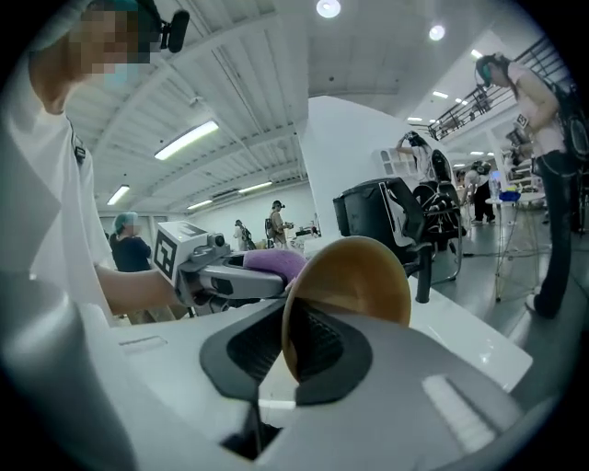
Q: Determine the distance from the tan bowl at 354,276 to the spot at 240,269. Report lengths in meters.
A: 0.13
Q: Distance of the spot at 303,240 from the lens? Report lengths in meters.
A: 2.34
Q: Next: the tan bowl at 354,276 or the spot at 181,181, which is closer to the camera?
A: tan bowl at 354,276
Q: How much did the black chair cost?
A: The photo doesn't show what the chair cost, so I can't tell.
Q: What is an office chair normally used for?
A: Sitting on, usually at a desk.
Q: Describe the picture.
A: A fisheye view from a gripper shows black jaws holding a tan bowl-like object over a white surface, with a second gripper and something purple beside it, and people and black chairs in a large bright room.
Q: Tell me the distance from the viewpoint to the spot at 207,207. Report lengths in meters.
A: 5.13
